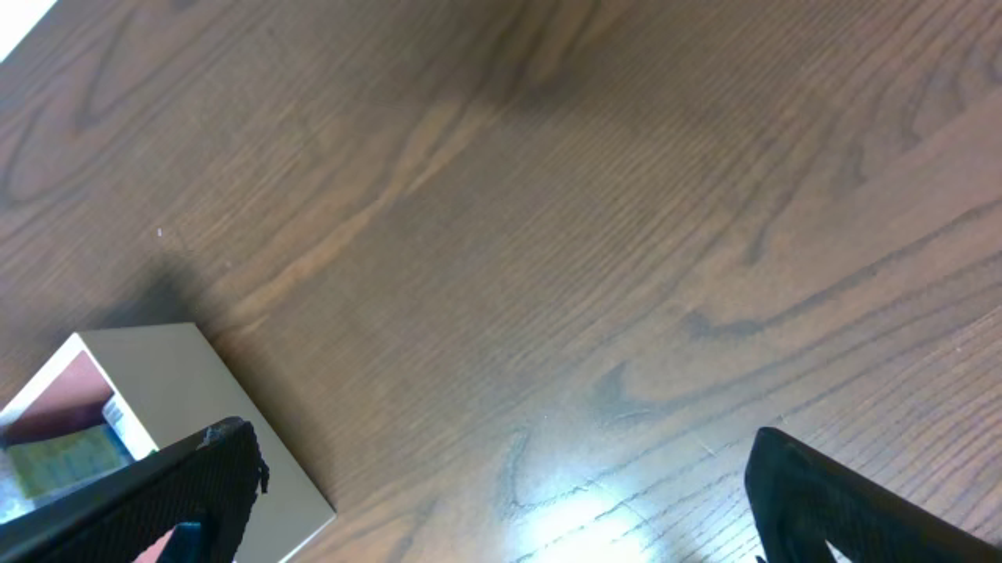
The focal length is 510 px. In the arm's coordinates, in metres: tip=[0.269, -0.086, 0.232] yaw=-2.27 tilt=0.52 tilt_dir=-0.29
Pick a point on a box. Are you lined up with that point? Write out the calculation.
Box: pixel (147, 366)
Where the gripper would land: (581, 349)
Offset right in the image ≈ -0.277 m
Offset up in the image ≈ -0.012 m
Image right, in the arm's axes = (cos(yaw), sin(yaw)) = (cos(-2.27), sin(-2.27)) = (-0.644, -0.765)
Image up, in the arm's axes = (-sin(yaw), cos(yaw)) = (0.765, -0.644)
Move = offset right × image right + offset up × image up = -0.277 × (-0.644, -0.765) + (-0.012) × (0.765, -0.644) = (0.169, 0.220) m
Goal = tip + move = (0.269, -0.086) + (0.169, 0.220) = (0.438, 0.134) m
Length of the move = √(0.169² + 0.220²) = 0.277 m
Lined up (within 0.02 m)? 0.277 ≥ 0.02, so no
